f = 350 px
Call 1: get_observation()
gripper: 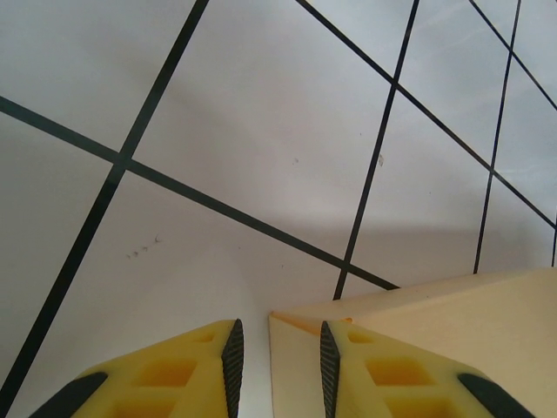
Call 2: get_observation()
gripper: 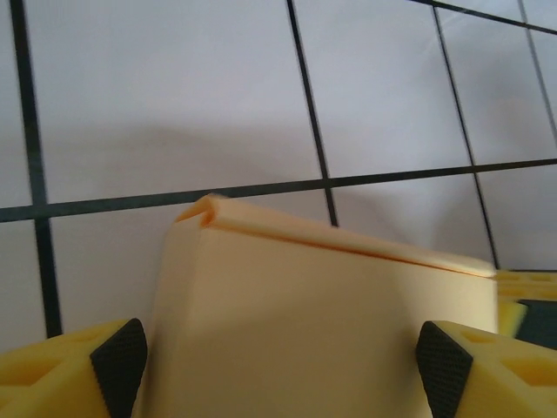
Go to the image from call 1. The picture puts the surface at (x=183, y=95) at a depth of 12.0 cm.
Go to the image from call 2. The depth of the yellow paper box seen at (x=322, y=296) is 8.2 cm.
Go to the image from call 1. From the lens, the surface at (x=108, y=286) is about 10.4 cm away.
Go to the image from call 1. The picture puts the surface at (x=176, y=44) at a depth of 12.0 cm.
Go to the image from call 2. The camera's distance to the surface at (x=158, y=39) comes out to 12.2 cm.
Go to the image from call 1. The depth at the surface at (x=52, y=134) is 9.9 cm.
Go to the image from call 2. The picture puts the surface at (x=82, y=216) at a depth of 10.2 cm.
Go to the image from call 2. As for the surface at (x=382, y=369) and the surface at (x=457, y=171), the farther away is the surface at (x=457, y=171).
